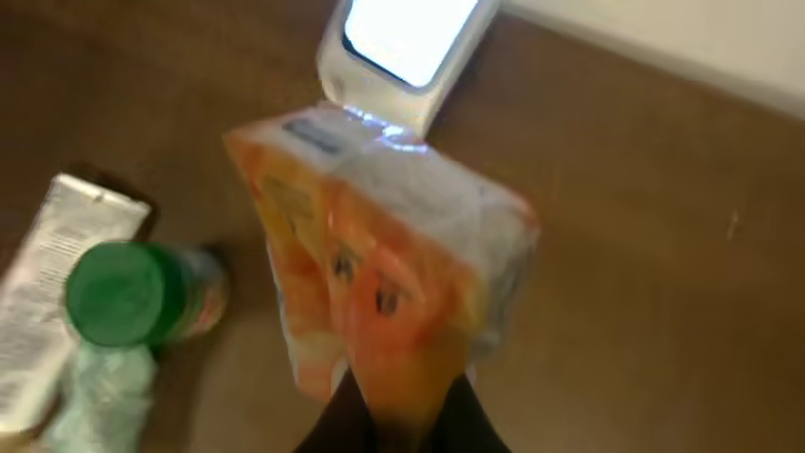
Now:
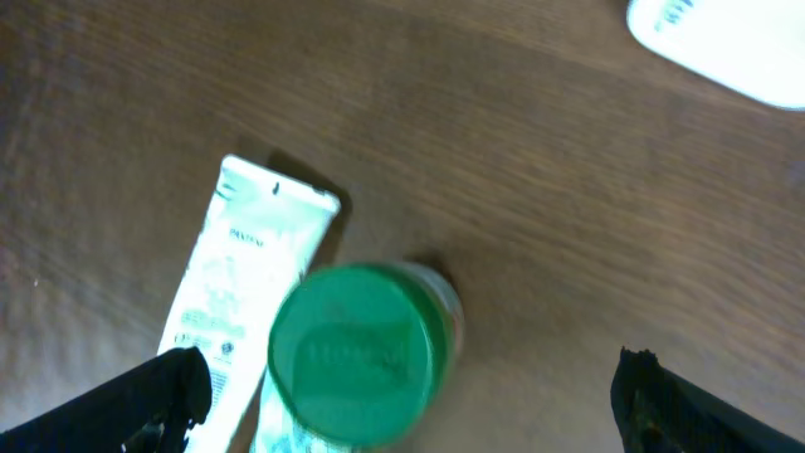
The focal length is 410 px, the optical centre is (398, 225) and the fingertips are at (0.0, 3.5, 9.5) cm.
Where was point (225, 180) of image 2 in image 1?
[56, 191]
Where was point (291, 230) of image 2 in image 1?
[109, 226]
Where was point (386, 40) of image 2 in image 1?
[185, 101]
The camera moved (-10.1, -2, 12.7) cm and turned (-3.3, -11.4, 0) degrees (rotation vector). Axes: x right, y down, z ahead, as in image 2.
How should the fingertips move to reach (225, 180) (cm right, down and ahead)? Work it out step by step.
In image 1: (56, 191)
Lens distortion: too large to triangulate
Estimated depth: about 24.1 cm
Right of the camera = (x - centre x) * depth / focal length = (225 - 398) * 24.1 / 410 = -10.2 cm
Down from the camera = (y - centre y) * depth / focal length = (180 - 225) * 24.1 / 410 = -2.6 cm
From the fingertips = (right, down, depth) - fingertips = (-10.2, -2.6, 24.1) - (0.0, 3.5, 9.5) = (-10.2, -6.1, 14.6) cm
Between the fingers? no
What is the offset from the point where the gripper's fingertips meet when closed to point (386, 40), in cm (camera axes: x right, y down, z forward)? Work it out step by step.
In image 1: (185, 101)
Lens distortion: small
Without the rotation = (185, 101) rotated by (3.3, 11.4, 0) degrees = (277, 85)
Parallax in x = 277 - 386 = -109 px
Pixels from centre = 277 - 398 = -121 px
Depth = (focal length * move right - pixels from centre * move ahead) / parallax = (410 * (-10.1) - (-121) * 12.7) / (-109) = (-4141 - (-1536.7)) / (-109) = -2604.3 / (-109) = 23.9 cm
Right of the camera = (x - centre x) * depth / focal length = (386 - 398) * 23.9 / 410 = -0.7 cm
Down from the camera = (y - centre y) * depth / focal length = (40 - 225) * 23.9 / 410 = -10.8 cm
From the fingertips = (right, down, depth) - fingertips = (-0.7, -10.8, 23.9) - (0.0, 3.5, 9.5) = (-0.7, -14.3, 14.4) cm
Between the fingers? no
